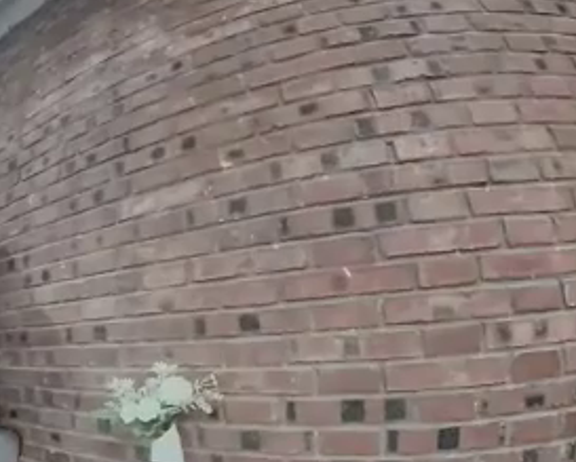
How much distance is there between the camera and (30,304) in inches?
26.12

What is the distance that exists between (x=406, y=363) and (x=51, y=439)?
87.4 centimetres

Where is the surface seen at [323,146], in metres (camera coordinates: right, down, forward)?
(0.074, -0.167, 0.686)

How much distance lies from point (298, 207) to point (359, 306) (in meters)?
0.217

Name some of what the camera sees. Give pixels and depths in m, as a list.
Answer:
- vase [167, 450]: 0.493 m

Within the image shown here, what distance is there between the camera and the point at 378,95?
704mm

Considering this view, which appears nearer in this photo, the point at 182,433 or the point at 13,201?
the point at 182,433

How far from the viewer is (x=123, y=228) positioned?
0.688 m

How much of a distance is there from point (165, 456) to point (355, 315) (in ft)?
1.498

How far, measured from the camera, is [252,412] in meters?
0.558

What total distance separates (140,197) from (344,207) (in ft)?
1.460

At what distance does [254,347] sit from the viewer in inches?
23.34

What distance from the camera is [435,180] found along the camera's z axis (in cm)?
64.9

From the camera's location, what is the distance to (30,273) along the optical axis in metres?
0.690

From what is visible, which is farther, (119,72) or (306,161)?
(119,72)

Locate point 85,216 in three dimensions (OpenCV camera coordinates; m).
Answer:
(-0.499, -0.061, 0.711)

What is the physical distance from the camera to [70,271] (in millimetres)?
676
